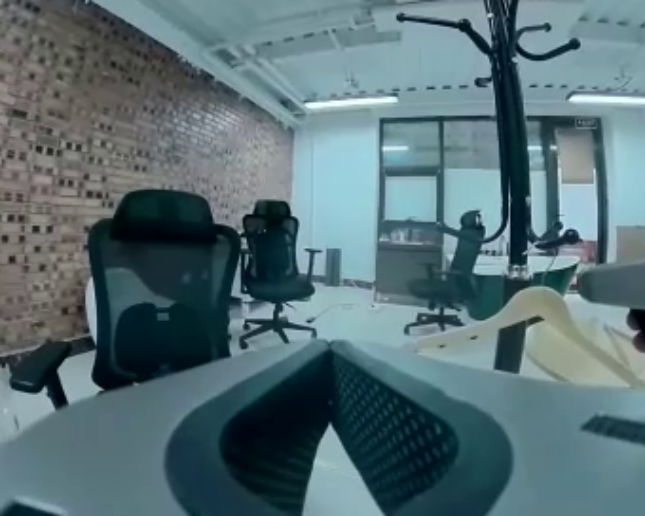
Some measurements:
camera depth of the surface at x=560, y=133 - 5.5m
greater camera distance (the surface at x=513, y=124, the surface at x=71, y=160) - the surface at x=71, y=160
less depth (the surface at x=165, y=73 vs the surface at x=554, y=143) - the surface at x=165, y=73
